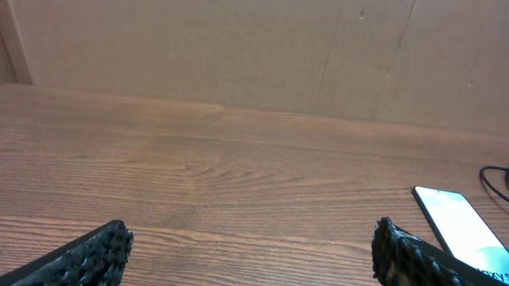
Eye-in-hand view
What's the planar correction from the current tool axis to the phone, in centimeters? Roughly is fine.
right: 27 cm; down: 18 cm

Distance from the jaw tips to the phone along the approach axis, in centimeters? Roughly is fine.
approx. 16 cm

